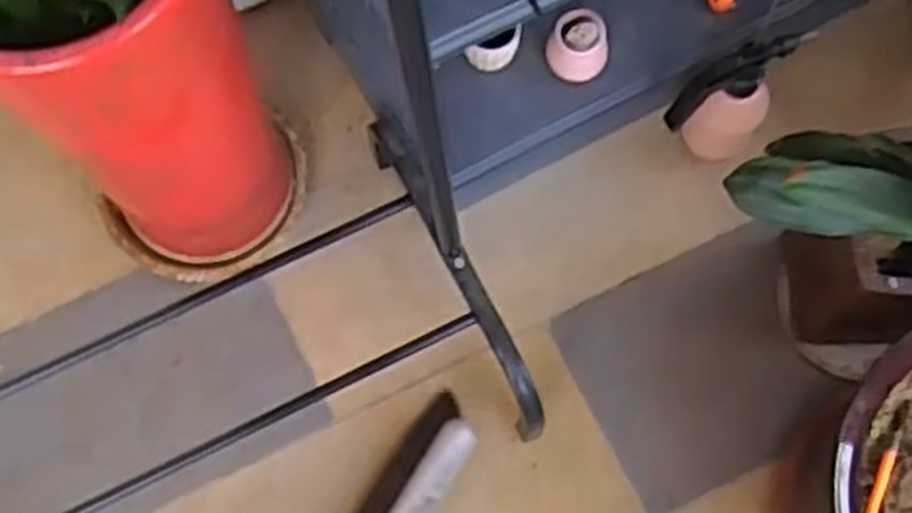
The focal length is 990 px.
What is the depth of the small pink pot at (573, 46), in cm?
119.1
